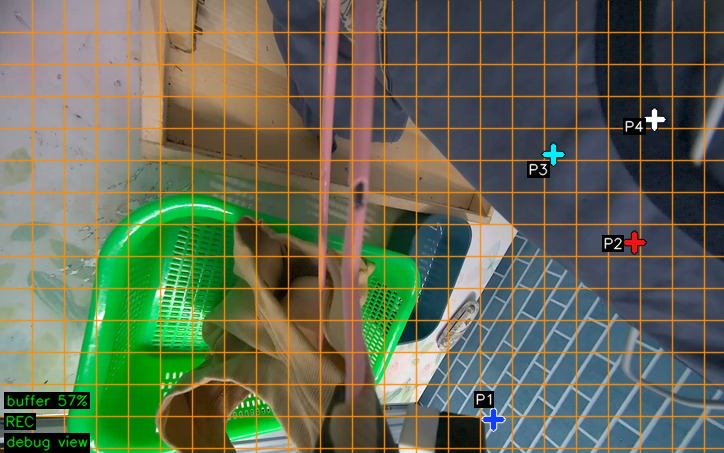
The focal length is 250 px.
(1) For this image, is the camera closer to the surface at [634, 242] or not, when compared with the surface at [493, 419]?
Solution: Yes.
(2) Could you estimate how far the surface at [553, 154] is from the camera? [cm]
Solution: 12.5
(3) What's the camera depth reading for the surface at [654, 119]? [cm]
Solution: 9.9
